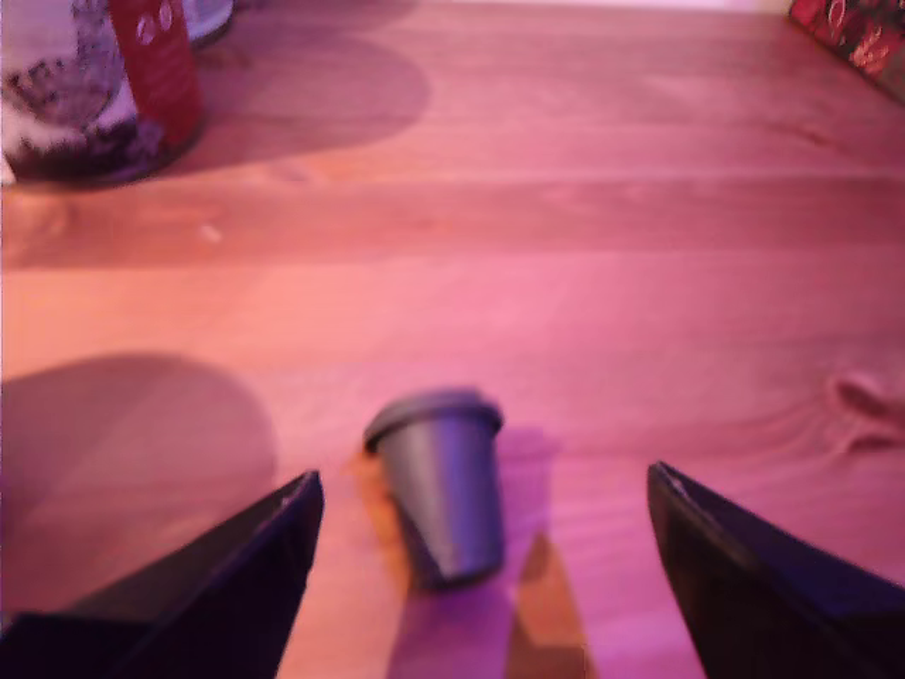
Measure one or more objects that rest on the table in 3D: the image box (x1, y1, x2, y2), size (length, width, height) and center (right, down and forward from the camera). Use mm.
dark gray rubber stopper: [365, 389, 505, 587]; [39, 32, 34]; [-2, 39, 154] mm

